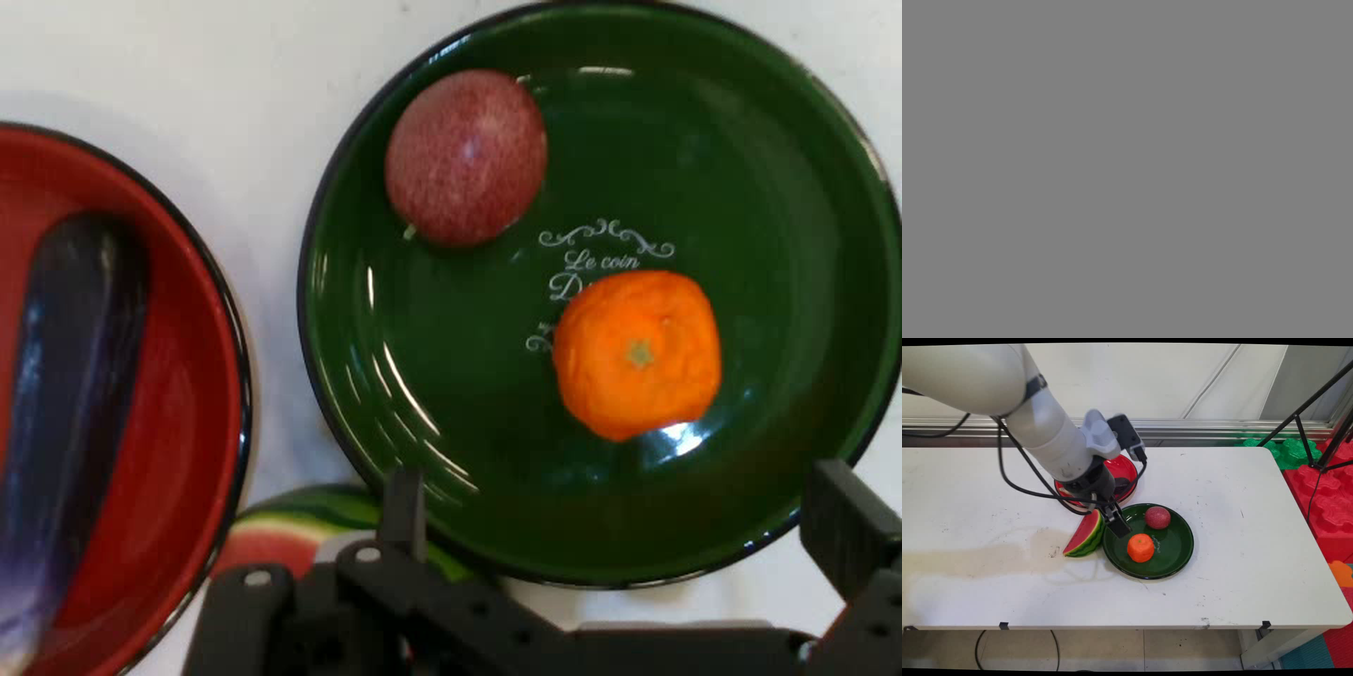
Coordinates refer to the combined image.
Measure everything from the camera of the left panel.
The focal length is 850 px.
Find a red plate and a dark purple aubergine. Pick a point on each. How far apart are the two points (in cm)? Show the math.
Red plate: at (183, 465), depth ≈ 35.4 cm
Dark purple aubergine: at (72, 394), depth ≈ 32.5 cm
Difference across the image ≈ 4.5 cm
Depth difference = 35.4 - 32.5 = 2.9 cm
Straight-line distance = √(difference across the image² + depth difference²) = √(4.5² + 2.9²) = 5.4 cm
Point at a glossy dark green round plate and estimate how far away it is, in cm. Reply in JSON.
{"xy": [424, 410], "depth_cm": 34.7}
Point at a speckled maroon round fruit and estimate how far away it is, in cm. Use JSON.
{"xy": [469, 156], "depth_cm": 29.6}
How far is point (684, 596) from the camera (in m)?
0.332
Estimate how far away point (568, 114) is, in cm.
35.5
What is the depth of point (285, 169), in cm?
37.0
